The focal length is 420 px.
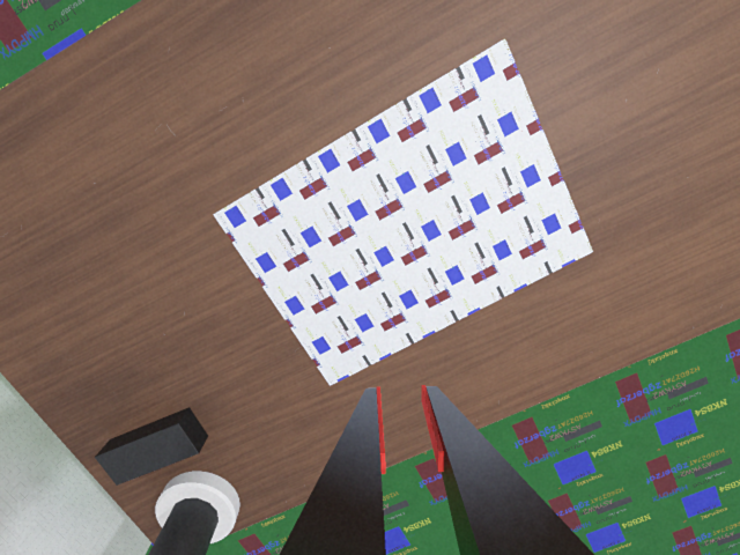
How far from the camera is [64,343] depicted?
425mm

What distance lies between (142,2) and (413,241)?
299mm

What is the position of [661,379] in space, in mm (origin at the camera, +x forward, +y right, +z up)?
(1267, 890, -312)

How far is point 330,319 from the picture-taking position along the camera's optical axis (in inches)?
16.55

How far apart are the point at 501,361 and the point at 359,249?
0.192 meters

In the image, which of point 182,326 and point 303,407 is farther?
point 303,407

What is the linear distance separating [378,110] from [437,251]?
13.9 centimetres

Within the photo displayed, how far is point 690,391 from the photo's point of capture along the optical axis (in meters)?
1.281

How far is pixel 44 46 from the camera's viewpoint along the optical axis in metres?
0.975

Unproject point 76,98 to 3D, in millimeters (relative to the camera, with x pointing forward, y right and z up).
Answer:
(356, -251, 153)

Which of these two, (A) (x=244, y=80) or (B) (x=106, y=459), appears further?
(B) (x=106, y=459)

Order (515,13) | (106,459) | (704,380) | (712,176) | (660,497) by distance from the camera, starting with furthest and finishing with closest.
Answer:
(660,497) → (704,380) → (106,459) → (712,176) → (515,13)

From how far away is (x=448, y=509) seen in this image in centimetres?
140.8

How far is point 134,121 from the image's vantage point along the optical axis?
14.26 inches

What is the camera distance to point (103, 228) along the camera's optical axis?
0.390 meters

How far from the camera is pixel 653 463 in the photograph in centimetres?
136.1

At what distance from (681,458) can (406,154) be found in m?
1.558
